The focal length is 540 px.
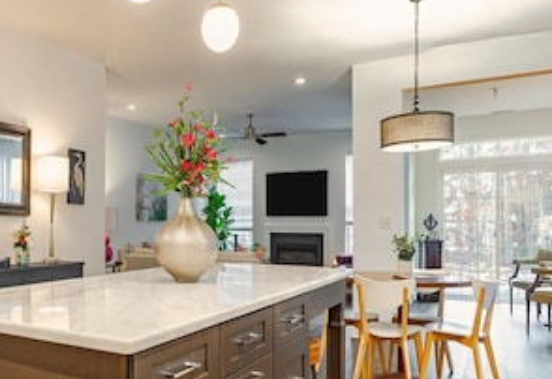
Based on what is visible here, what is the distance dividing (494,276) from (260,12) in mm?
6712

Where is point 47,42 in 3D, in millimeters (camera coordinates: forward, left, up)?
(4718, 2032, 1302)

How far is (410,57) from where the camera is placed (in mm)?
5769

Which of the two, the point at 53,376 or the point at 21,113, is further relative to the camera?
the point at 21,113

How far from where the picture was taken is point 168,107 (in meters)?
7.75

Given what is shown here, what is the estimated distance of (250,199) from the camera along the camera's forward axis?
10603mm

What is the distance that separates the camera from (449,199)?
9.67 metres

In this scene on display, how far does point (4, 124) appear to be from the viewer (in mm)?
4165

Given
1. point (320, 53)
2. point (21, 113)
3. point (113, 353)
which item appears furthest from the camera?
point (320, 53)

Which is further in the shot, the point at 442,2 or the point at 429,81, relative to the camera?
the point at 429,81

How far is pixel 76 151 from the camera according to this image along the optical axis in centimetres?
502

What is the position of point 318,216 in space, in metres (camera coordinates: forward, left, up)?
(10.03, -0.66, -0.53)

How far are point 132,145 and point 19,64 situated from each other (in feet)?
14.0

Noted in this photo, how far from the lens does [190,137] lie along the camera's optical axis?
1926mm

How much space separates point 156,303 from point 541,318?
725 centimetres

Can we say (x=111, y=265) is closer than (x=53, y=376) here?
No

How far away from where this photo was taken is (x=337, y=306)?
2662mm

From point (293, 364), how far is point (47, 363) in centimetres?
107

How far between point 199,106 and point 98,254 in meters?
2.88

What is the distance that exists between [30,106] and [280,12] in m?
2.18

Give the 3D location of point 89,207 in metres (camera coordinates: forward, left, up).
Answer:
(5.23, 1.88, -0.17)

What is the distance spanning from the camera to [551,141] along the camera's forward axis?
30.5 feet

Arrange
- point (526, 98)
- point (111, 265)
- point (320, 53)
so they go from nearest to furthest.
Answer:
point (320, 53)
point (111, 265)
point (526, 98)
